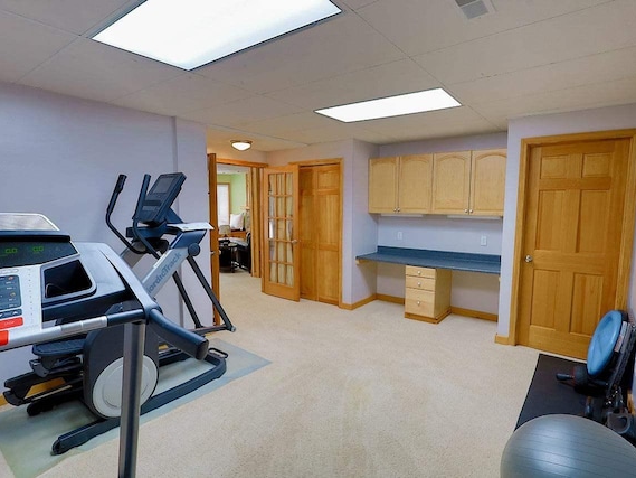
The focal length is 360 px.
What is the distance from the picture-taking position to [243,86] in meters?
2.50

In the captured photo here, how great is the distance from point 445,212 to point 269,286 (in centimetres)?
282

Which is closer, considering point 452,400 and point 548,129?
point 452,400

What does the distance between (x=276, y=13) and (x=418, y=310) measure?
361 centimetres

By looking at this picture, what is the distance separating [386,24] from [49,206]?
105 inches

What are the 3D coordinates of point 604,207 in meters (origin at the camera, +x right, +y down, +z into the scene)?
(2.50, -0.27, 3.13)

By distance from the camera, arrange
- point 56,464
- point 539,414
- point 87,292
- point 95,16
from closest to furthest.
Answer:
1. point 87,292
2. point 95,16
3. point 56,464
4. point 539,414

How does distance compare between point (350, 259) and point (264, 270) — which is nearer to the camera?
point (350, 259)

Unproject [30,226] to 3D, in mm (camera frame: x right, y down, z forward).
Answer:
(-964, -41, 1213)

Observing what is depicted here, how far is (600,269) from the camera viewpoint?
125 inches

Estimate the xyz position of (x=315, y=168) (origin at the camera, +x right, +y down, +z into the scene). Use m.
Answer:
(-0.03, -1.00, 5.10)

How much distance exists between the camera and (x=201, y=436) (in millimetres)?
2250

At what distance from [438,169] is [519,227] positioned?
48.3 inches

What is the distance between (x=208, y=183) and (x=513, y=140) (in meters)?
3.13

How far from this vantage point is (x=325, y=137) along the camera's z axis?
4433 mm

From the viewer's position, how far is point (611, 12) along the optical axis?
1.52 metres

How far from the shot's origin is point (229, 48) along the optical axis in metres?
1.94

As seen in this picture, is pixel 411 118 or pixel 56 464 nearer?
pixel 56 464

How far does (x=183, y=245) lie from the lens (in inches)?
111

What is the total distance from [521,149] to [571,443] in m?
2.75

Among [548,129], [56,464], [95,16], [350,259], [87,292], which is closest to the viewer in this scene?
[87,292]

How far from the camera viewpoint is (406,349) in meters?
3.55

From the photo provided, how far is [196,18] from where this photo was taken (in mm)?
1734
